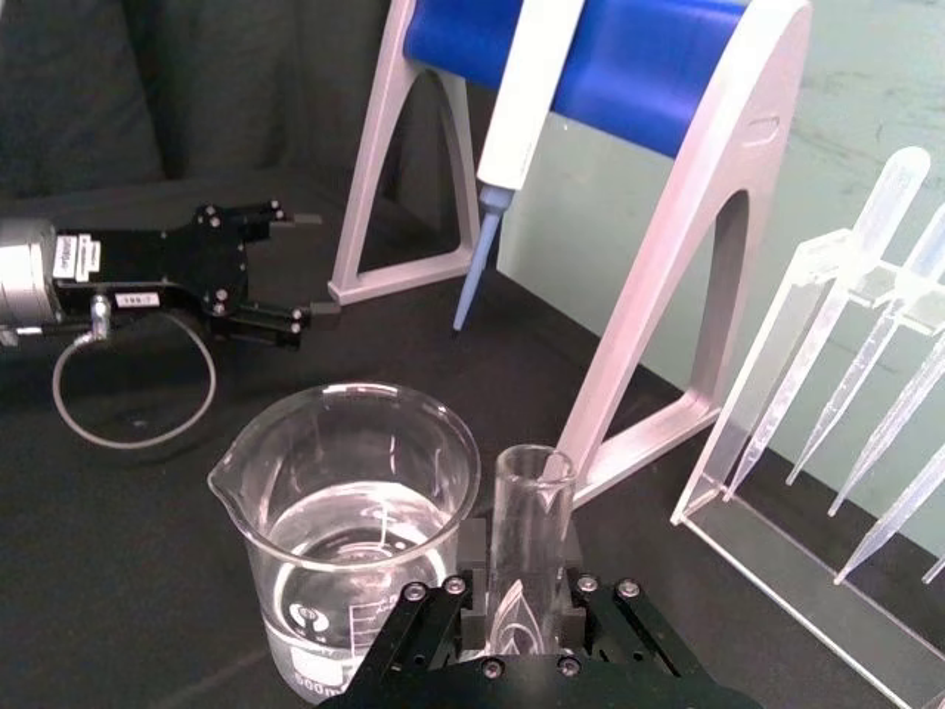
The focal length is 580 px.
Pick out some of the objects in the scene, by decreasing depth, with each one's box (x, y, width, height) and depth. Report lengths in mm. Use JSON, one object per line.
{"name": "clear acrylic rack", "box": [672, 229, 273, 480], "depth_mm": 301}
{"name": "glass beaker", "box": [208, 383, 272, 320], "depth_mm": 279}
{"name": "plastic transfer pipette", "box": [834, 446, 111, 137], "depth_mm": 275}
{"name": "white pipette", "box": [828, 335, 117, 181], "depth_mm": 257}
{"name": "plastic transfer pipette", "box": [725, 146, 205, 355], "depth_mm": 228}

